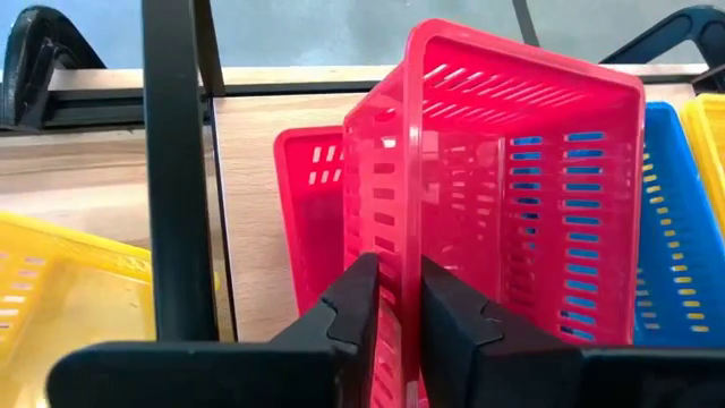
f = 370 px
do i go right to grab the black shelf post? no
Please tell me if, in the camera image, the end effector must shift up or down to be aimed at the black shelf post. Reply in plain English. Up.
